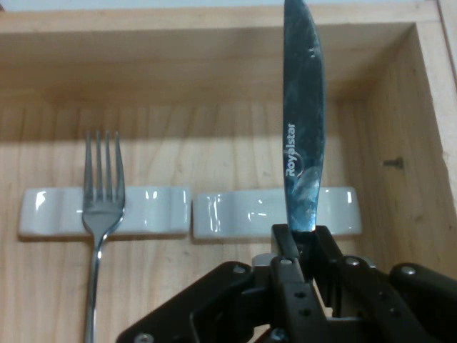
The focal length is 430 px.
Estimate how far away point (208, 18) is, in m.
0.259
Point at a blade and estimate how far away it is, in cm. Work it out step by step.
Location: (303, 135)
Opposite edges: (283, 115), (323, 115)
Size in pixels = 323 - 283 = 40 px
Physical size ≈ 1.6 cm
Depth = focal length · physical size / size in pixels = 430 · 1.6 / 40 = 17.2 cm
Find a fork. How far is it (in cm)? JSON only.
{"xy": [103, 205], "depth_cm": 29.7}
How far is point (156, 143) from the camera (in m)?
0.328
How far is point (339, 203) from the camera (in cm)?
30.4
